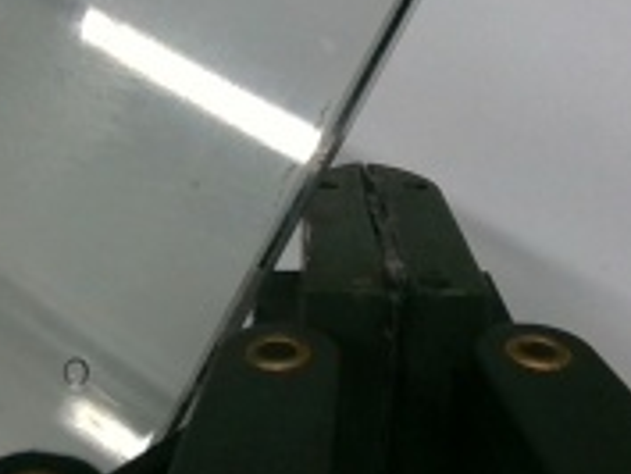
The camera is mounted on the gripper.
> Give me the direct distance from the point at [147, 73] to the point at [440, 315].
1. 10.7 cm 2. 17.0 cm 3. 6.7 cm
1
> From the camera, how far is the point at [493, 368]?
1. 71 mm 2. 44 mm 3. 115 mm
1
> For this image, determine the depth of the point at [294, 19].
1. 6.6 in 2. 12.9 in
1
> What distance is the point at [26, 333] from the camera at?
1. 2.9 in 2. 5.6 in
2
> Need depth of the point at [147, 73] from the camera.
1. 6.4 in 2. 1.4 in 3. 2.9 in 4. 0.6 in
1
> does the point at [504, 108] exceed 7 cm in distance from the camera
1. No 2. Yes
2
